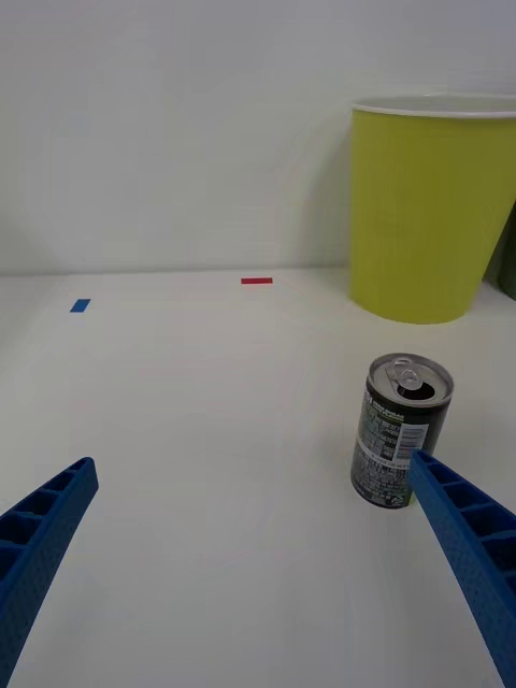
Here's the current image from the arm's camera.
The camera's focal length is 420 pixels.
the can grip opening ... 5 cm
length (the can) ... 11 cm
